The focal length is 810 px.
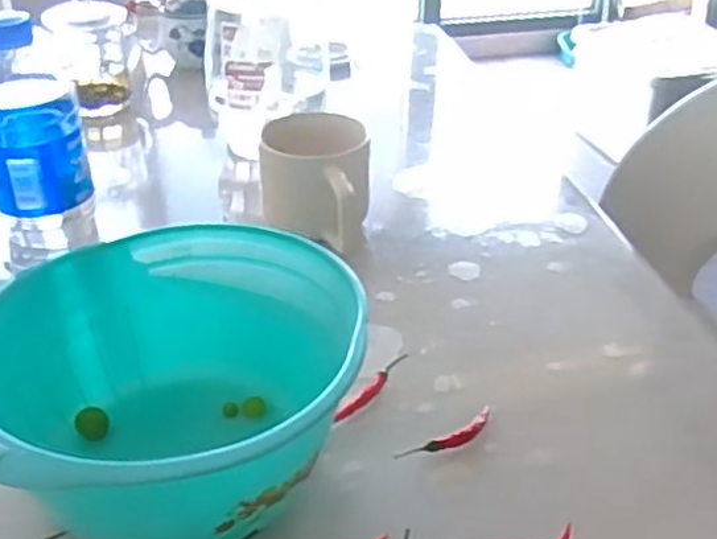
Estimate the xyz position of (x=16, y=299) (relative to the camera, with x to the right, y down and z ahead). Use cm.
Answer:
(-19.6, 1.7, 45.6)

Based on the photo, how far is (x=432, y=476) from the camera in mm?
476

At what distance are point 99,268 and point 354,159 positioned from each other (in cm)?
25.7

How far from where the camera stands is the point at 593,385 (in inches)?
21.07

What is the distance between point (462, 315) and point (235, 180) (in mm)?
329

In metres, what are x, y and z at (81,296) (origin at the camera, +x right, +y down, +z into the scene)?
(-0.171, 0.017, 0.493)

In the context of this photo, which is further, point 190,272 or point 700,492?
point 190,272

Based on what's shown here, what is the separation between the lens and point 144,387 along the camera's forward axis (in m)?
0.524

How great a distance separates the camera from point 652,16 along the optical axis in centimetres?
267.8

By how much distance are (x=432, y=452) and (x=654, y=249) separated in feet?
1.697

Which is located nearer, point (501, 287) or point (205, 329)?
point (205, 329)

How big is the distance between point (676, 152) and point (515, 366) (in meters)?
0.435

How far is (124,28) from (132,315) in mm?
524

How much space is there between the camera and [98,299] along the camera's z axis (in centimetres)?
50.2

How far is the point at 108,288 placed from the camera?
1.659 feet

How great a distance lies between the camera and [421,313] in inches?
23.92

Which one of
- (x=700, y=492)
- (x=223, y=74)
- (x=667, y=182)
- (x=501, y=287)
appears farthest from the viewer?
(x=667, y=182)

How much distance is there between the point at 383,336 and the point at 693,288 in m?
0.438

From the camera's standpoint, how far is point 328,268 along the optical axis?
494 mm

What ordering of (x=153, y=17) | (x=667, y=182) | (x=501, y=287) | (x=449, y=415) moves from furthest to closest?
(x=153, y=17)
(x=667, y=182)
(x=501, y=287)
(x=449, y=415)

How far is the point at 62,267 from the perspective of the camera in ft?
1.580

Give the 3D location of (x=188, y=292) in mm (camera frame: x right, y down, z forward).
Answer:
(-114, 16, 538)
